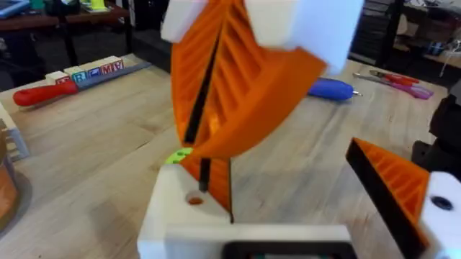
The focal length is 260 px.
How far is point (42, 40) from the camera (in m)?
2.777
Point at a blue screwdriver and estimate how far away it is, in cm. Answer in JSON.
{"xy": [330, 89], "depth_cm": 59.8}
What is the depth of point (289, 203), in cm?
36.3
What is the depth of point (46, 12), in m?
1.237
